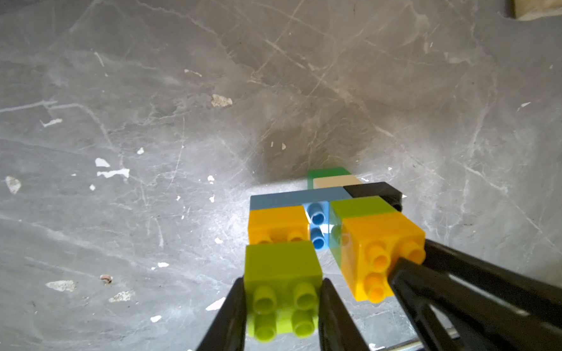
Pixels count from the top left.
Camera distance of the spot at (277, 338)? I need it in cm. 23.5 centimetres
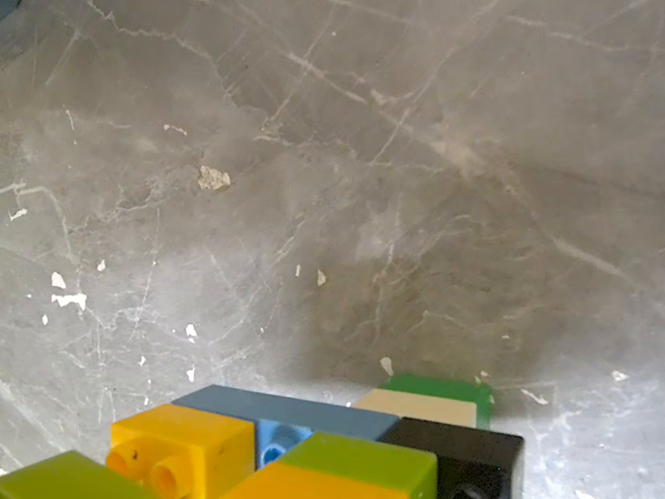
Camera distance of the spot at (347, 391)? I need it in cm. 18.2 centimetres
